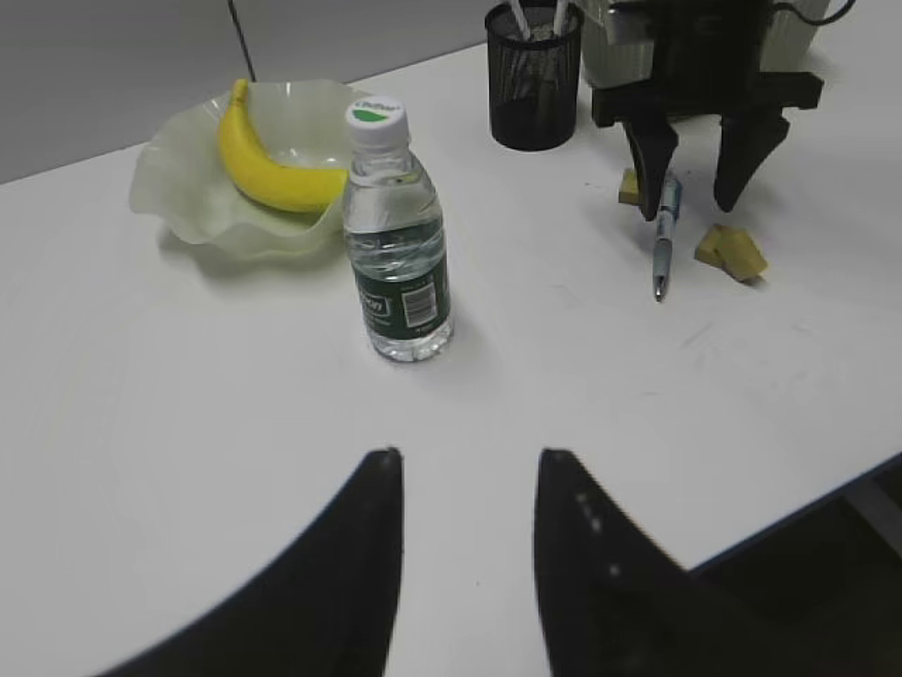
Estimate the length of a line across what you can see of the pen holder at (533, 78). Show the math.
True size ≈ 7.5 cm
Edge pixels: (488, 76), (578, 76)
Size in the image = 578 − 488 = 90 px
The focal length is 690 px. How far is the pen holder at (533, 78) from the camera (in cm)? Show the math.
Distance from the camera = focal length × true size ÷ size in the image = 690 × 7.5 ÷ 90 = 57.5 cm
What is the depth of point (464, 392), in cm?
43.5
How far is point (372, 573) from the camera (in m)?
0.09
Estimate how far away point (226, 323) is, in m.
0.49
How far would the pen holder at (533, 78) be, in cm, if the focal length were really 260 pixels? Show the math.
Distance from the camera = focal length × true size ÷ size in the image = 260 × 7.5 ÷ 90 = 21.7 cm
